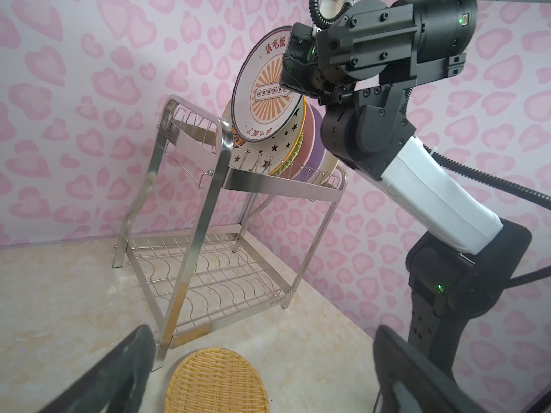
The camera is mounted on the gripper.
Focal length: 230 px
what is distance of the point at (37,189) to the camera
481 millimetres
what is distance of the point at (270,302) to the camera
590 millimetres
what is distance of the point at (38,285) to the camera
421 millimetres
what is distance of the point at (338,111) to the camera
247 millimetres
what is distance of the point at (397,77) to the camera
230 millimetres
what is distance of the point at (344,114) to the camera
231 millimetres
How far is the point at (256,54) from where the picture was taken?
466 millimetres
